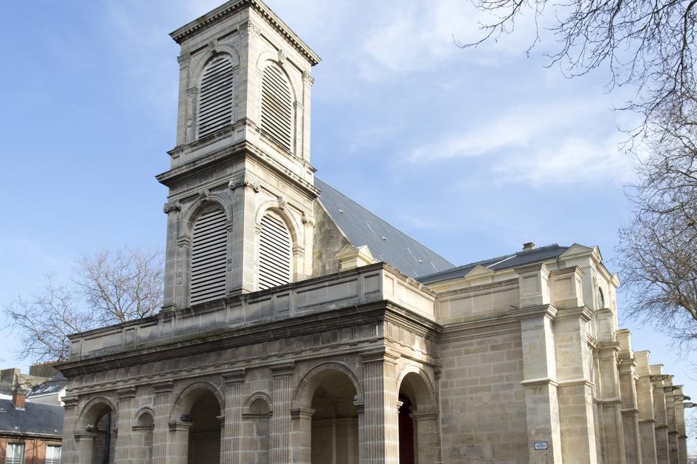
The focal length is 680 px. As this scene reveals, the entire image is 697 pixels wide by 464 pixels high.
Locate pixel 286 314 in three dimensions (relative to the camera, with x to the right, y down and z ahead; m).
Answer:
(-1.85, 2.48, 20.37)

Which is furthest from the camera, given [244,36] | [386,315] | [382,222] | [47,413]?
[47,413]

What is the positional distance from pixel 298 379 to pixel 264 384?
1301mm

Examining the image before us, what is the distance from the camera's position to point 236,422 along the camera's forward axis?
798 inches

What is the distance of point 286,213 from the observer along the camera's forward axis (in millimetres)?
26153

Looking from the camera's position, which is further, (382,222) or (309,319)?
(382,222)

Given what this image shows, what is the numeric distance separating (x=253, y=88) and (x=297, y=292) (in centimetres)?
946

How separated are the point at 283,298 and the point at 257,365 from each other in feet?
7.05

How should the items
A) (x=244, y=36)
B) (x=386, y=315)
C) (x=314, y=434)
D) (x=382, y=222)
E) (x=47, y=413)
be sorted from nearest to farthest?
1. (x=386, y=315)
2. (x=314, y=434)
3. (x=244, y=36)
4. (x=382, y=222)
5. (x=47, y=413)

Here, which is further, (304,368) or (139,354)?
(139,354)

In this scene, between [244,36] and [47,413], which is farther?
[47,413]

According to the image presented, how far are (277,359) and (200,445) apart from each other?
6692 mm

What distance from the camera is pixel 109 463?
2656cm

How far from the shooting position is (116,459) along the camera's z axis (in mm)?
23230

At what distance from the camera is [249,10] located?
26852 millimetres

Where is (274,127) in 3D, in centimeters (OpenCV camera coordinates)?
(-289, -411, 2706)

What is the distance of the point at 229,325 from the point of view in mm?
21718

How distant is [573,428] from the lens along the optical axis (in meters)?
18.5

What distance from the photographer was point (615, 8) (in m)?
6.02

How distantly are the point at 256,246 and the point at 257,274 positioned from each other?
1000 mm

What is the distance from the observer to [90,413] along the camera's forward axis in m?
25.2

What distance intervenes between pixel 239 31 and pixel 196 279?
32.2 ft

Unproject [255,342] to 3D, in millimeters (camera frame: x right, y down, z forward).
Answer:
(-2812, 3338, 20623)
